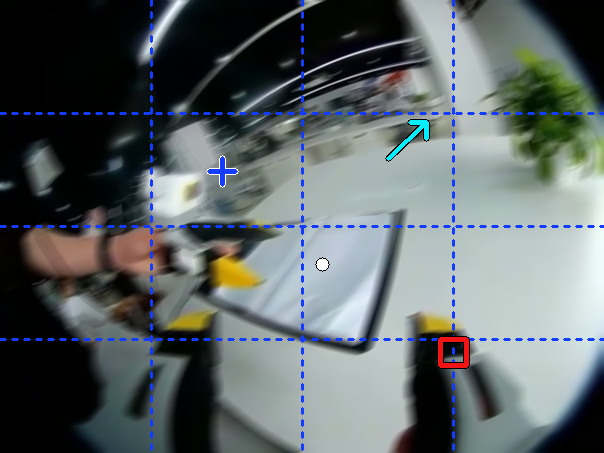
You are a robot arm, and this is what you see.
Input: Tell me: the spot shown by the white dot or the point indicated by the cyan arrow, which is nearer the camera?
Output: The spot shown by the white dot
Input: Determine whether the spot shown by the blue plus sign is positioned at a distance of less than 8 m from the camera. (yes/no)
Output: Yes
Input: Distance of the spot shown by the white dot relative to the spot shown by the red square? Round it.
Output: 0.3 m
